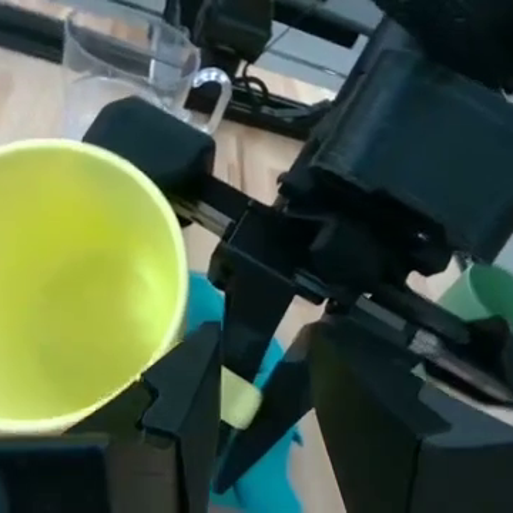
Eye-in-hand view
Is the green cup rightward of where the gripper currently is? Reply YES or NO.
=> YES.
What advance is still needed to bring the fingertips level with the green cup, in m?
=> Approximately 0.303m.
How far forward is the teal cloth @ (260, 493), measured from the fingertips along where the gripper points, in m?
=> Approximately 0.151m.
